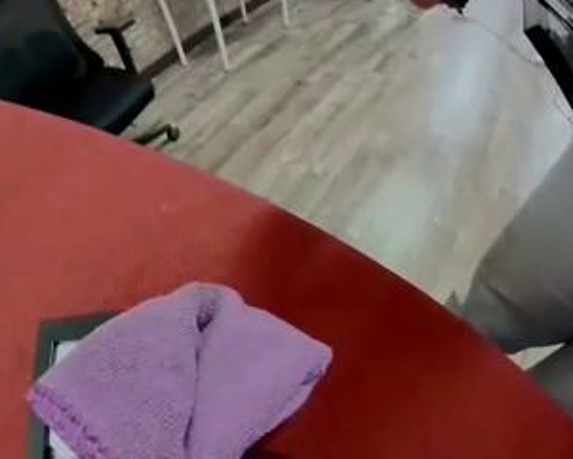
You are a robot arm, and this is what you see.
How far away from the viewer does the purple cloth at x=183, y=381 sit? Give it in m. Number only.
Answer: 0.077
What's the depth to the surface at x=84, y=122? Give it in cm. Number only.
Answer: 83.2
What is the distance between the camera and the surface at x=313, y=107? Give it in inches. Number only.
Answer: 59.8
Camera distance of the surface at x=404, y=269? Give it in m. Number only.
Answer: 1.026
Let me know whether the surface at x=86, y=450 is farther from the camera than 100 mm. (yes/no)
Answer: No.
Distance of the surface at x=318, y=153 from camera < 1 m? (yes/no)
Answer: No.
